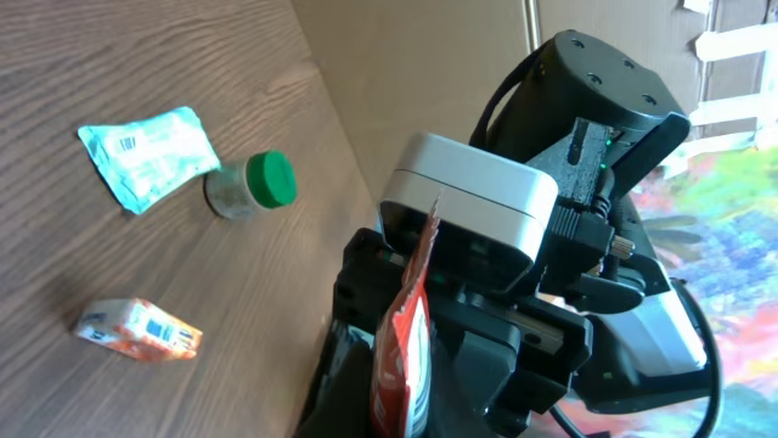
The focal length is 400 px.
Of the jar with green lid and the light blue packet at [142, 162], the jar with green lid is taller.
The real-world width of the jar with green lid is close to 2.3in.
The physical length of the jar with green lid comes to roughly 4.0in.
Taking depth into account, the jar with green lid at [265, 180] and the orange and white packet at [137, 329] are 7.6in apart.
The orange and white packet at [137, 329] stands 2.1in high.
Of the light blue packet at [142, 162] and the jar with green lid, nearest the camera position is the light blue packet.
